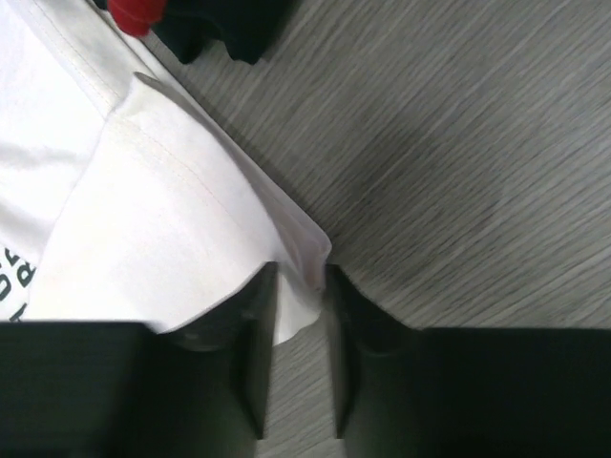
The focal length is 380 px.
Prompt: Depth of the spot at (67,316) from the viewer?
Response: Approximately 22.6 cm.

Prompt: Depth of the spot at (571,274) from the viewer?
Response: Approximately 12.6 cm.

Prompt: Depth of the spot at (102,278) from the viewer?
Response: Approximately 20.8 cm.

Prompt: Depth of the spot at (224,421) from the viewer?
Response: Approximately 6.6 cm.

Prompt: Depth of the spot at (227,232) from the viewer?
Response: Approximately 16.9 cm.

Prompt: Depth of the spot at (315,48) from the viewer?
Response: Approximately 14.4 cm.

